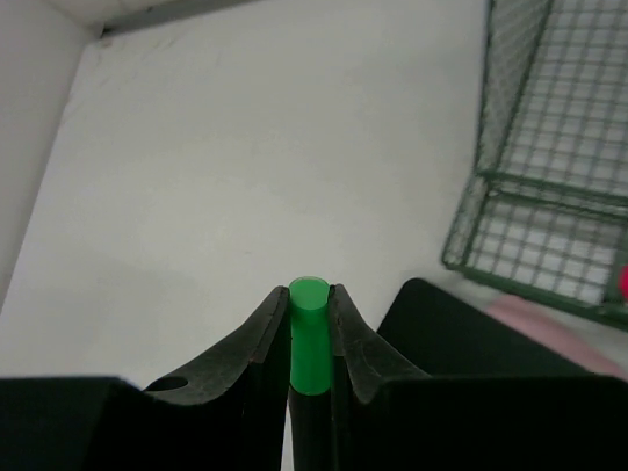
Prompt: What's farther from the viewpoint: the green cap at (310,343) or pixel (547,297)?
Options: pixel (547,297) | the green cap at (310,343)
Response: pixel (547,297)

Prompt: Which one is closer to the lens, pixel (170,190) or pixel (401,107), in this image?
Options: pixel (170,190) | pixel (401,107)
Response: pixel (401,107)

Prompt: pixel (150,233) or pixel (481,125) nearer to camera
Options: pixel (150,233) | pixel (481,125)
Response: pixel (481,125)

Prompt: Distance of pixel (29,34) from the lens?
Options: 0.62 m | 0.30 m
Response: 0.62 m

